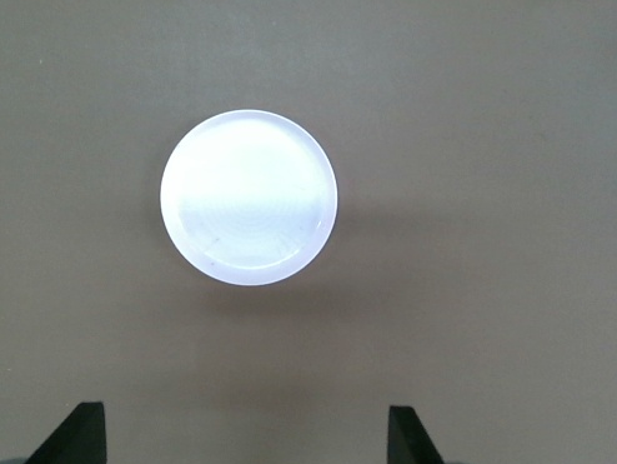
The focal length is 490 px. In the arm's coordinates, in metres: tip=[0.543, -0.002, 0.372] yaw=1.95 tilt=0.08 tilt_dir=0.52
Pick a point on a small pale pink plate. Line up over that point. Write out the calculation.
Small pale pink plate: at (247, 196)
Going straight down, the gripper lands at: (265, 231)
Gap right in the picture: about -0.018 m
Gap up in the picture: about 0.037 m
Picture right, in the arm's axes = (cos(yaw), sin(yaw)) = (cos(1.95), sin(1.95)) = (-0.370, 0.929)
Picture up, in the arm's axes = (-sin(yaw), cos(yaw)) = (-0.929, -0.370)
Move = gap right * picture right + gap up * picture up = -0.018 * (-0.370, 0.929) + 0.037 * (-0.929, -0.370) = (-0.028, -0.030) m
Goal = tip + move = (0.543, -0.002) + (-0.028, -0.030) = (0.515, -0.032) m
Length of the move = sqrt((-0.028)^2 + (-0.030)^2) = 0.041 m
Lined up before moving (within 0.02 m)? 0.041 >= 0.02, so no
